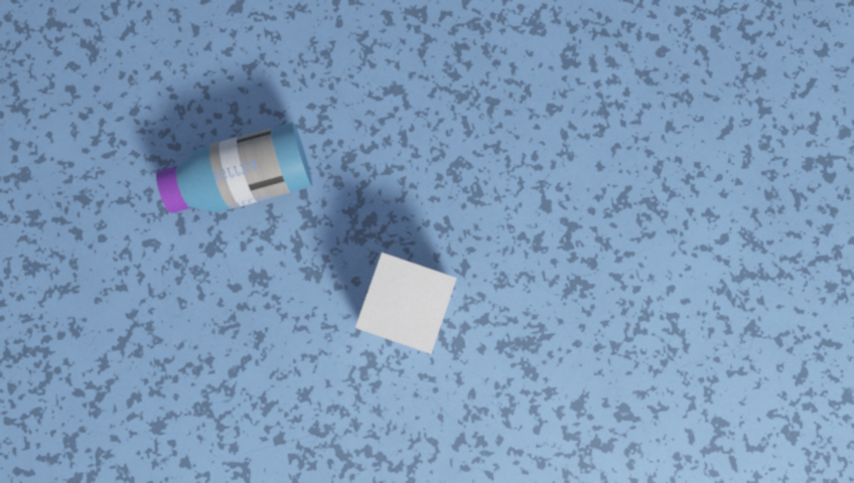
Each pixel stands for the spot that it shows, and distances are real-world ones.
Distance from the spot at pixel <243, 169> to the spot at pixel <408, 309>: 0.141 m
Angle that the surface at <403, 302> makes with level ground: 0 deg
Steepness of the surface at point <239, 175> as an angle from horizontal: 23 deg
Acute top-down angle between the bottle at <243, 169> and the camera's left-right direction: 16 deg
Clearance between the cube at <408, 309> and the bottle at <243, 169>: 0.070 m
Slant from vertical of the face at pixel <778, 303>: 90 deg
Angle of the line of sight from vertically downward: 8 deg
